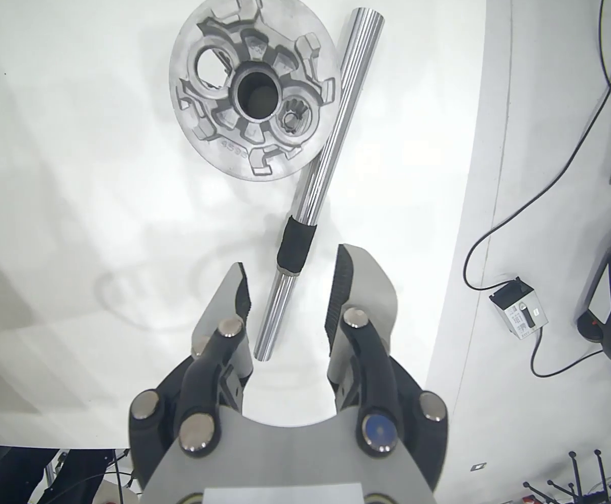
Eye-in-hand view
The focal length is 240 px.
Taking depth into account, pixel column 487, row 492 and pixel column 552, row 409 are 39.1 inches apart.
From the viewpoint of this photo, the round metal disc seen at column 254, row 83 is 3.2 inches away.
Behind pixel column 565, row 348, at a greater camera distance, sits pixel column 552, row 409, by 8.7 inches.
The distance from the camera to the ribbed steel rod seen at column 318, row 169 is 5.6 inches.
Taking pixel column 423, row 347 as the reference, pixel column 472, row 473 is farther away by 51.8 inches.
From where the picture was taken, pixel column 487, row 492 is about 67.6 inches away.
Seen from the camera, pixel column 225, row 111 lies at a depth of 3.2 inches.
